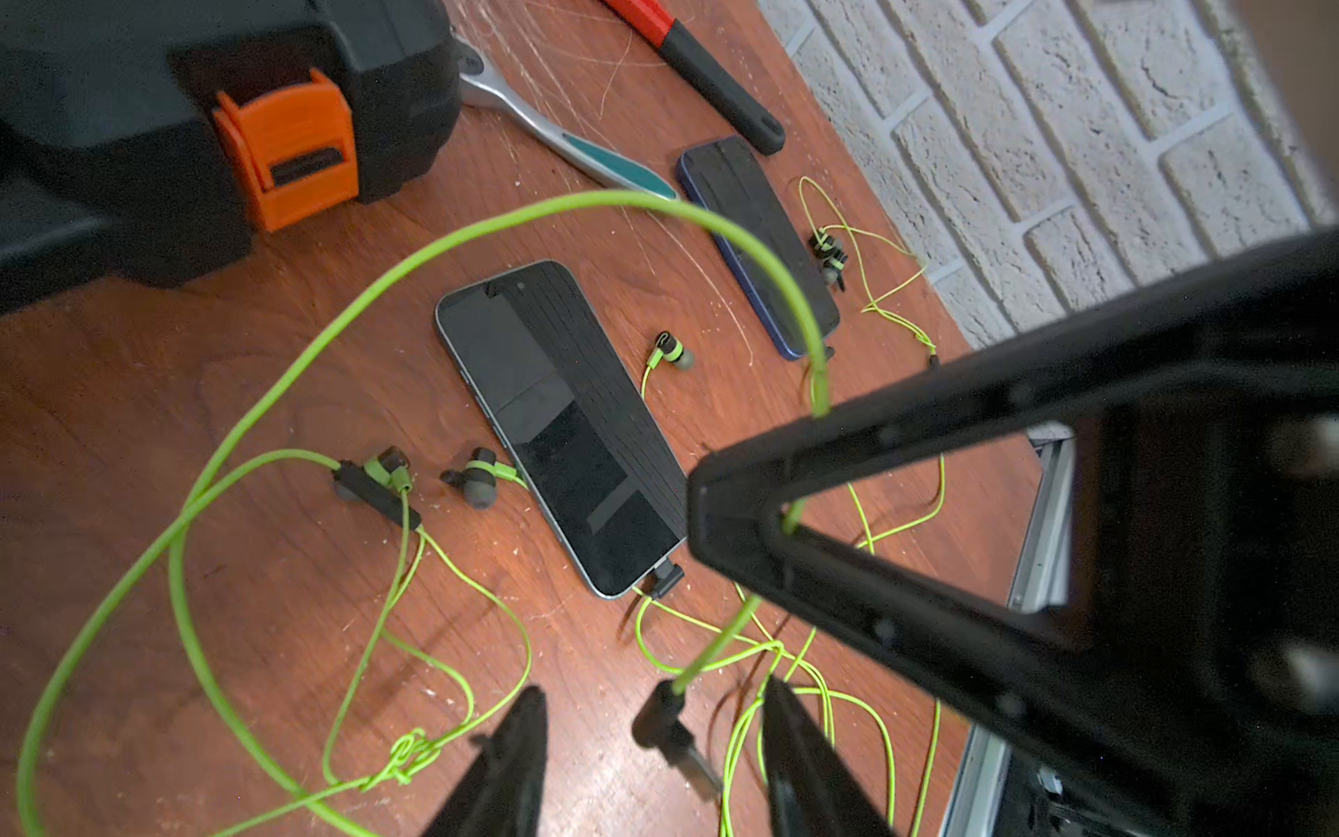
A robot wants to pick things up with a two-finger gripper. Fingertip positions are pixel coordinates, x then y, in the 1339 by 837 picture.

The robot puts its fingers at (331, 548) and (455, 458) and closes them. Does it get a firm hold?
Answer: No

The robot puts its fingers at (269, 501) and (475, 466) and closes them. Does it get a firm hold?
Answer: No

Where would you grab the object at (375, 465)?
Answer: [[345, 579], [415, 398]]

